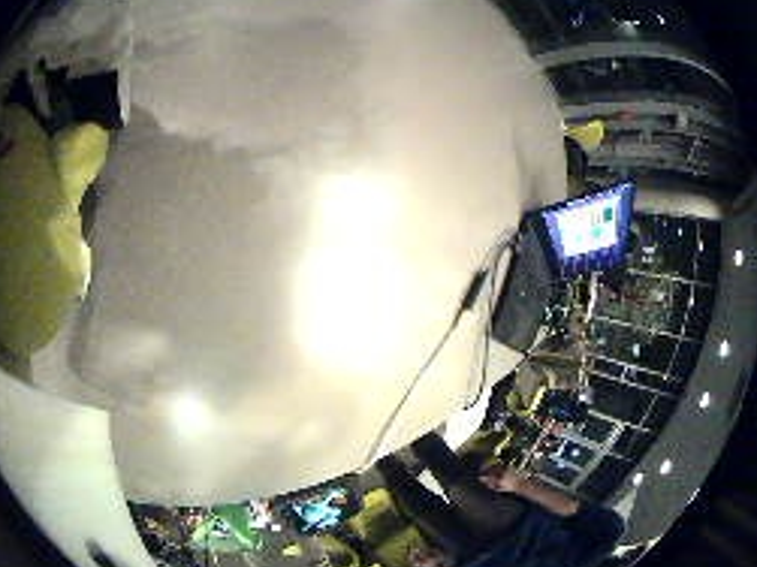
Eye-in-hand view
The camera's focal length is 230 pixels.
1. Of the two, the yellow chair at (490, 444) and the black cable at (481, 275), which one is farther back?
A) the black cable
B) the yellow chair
B)
